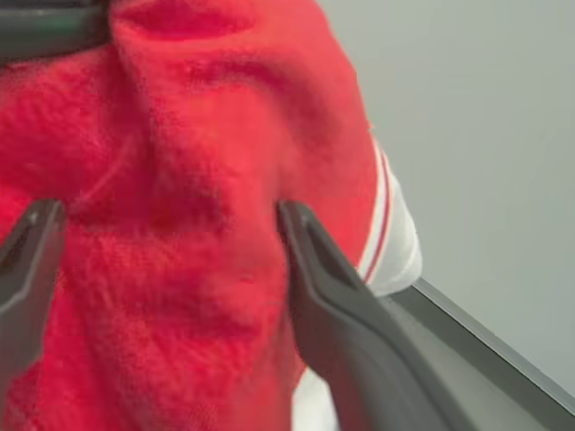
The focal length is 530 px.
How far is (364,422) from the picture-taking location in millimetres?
74

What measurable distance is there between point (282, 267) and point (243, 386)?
0.074 feet

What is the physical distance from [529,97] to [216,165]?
0.558 meters

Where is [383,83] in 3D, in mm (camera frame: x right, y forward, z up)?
(109, 659, 155)

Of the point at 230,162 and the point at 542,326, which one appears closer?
the point at 230,162

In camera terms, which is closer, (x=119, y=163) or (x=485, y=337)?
(x=119, y=163)

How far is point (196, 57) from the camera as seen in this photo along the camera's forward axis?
0.291 feet

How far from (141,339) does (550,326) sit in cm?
65.5

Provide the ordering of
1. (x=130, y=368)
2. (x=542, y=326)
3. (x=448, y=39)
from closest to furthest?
1. (x=130, y=368)
2. (x=448, y=39)
3. (x=542, y=326)

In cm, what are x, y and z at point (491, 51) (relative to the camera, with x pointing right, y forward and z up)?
(19.8, 58.1, 16.5)

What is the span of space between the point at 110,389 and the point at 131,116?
0.053 m

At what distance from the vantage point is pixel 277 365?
106mm

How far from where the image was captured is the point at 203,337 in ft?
0.323

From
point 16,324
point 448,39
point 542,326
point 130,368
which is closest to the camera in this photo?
point 16,324

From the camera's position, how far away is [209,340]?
0.098m

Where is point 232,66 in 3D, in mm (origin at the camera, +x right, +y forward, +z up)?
(-9, 93, 26)

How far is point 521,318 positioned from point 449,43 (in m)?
0.318

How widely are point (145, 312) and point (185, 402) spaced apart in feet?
0.056

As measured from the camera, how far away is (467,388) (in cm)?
73.4

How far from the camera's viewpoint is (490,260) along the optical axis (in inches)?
26.65

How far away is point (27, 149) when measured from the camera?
0.093 metres

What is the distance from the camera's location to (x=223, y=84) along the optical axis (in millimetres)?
94

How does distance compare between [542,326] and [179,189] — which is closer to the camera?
[179,189]
